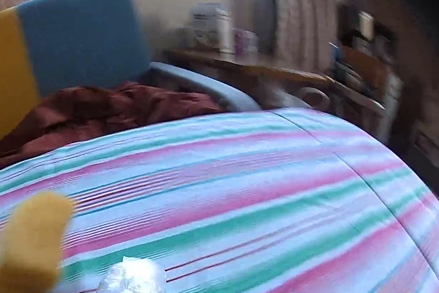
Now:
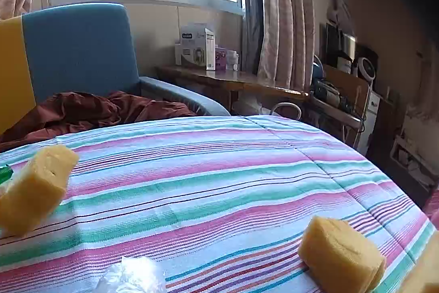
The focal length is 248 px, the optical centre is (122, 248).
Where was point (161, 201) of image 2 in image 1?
[194, 263]
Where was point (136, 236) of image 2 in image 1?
out of view
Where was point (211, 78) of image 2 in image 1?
[229, 63]
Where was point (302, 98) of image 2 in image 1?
[324, 83]
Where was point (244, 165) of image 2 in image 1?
[291, 192]
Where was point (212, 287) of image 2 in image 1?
out of view
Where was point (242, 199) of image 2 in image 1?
[294, 253]
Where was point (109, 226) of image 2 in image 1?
out of view
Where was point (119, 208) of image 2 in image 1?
hidden
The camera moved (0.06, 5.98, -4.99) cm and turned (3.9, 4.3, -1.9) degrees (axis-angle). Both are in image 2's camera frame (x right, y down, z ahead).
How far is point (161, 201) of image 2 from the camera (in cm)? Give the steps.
Match in image 1: (194, 263)
Lens distortion: small
Corrected for the turn = (194, 263) rotated by (-3.9, -4.3, 1.9) degrees = (174, 282)
Shift in y = 282 − 201 = 81 px
Pixels from centre = 282 − 248 = 34 px
Depth = (focal length × move down − pixels from centre × move ahead) / shift = (248 × 5.98 − 34 × (-4.99)) / 81 = (1483.04 − (-169.66)) / 81 = 1652.7 / 81 = 20.4 cm
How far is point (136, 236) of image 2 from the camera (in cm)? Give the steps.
Match in image 1: out of view, so can't triangulate
Depth by eye ≈ 17.4 cm
